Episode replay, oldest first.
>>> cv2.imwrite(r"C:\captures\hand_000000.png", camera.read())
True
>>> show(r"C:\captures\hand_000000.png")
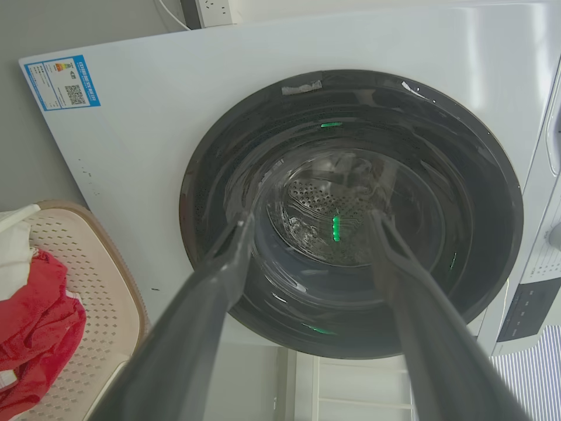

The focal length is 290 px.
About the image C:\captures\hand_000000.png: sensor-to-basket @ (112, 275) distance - 0.483 meters.
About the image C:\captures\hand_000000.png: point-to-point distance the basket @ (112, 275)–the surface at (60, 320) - 0.097 meters.
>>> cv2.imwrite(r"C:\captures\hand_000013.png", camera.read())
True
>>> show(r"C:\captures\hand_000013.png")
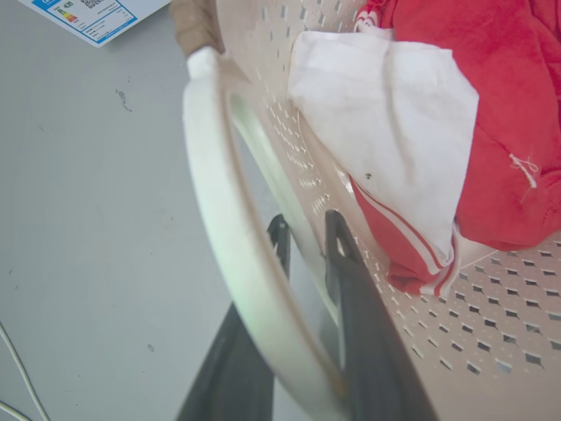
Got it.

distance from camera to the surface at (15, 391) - 0.541 meters.
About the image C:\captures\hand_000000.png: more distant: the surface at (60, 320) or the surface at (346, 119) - The surface at (60, 320).
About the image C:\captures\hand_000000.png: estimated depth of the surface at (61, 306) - 0.472 meters.
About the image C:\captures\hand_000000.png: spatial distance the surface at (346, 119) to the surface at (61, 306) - 0.505 meters.
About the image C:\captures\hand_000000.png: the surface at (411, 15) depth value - 0.276 meters.
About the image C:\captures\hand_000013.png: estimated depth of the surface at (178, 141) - 0.470 meters.
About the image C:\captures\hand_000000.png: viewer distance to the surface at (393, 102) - 0.305 meters.
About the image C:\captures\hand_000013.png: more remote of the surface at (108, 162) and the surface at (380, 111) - The surface at (108, 162).
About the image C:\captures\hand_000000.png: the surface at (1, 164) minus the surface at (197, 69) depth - 0.070 meters.
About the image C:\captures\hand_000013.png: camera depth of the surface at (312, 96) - 0.197 meters.
